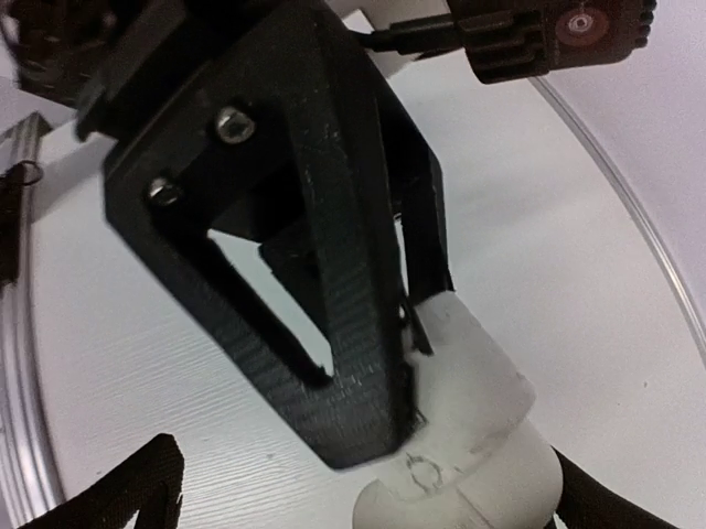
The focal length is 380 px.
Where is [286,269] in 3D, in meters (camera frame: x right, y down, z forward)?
(-0.019, 0.001, 0.124)

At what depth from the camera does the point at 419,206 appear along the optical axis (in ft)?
0.35

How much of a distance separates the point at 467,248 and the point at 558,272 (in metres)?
0.10

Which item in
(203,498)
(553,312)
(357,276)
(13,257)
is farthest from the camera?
(13,257)

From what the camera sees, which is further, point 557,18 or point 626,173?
point 626,173

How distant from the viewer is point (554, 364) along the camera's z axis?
0.31 metres

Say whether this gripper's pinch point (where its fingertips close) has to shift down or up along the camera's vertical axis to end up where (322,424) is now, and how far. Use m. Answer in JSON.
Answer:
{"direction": "up", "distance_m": 0.025}

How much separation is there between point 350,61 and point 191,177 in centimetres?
3.7

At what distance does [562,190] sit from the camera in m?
0.38

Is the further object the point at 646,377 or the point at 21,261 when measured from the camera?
the point at 21,261

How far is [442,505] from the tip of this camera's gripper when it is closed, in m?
0.04

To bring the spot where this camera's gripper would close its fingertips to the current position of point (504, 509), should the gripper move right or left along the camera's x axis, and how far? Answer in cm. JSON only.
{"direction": "right", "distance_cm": 2.6}

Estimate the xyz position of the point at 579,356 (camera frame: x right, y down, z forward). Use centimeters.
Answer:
(22.4, 8.7, 30.9)

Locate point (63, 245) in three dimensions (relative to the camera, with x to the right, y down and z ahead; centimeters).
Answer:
(-34.7, -2.5, 38.0)

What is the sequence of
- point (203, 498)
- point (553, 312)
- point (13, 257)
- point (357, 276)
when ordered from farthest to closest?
point (13, 257) > point (553, 312) > point (203, 498) > point (357, 276)

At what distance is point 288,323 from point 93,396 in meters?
0.22

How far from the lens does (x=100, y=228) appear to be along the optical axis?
38.5cm

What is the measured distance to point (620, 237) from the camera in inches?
13.86

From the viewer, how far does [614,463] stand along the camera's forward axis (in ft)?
0.88

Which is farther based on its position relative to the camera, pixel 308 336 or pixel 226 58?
pixel 308 336

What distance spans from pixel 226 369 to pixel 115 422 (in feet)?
0.44

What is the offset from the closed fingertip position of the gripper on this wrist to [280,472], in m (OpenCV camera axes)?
(-0.057, 0.124, 0.193)

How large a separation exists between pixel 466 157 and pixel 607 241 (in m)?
0.19

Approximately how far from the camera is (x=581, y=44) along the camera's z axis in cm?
7.5

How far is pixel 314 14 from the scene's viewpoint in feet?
0.18

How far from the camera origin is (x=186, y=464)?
290 millimetres

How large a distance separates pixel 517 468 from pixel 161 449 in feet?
0.28
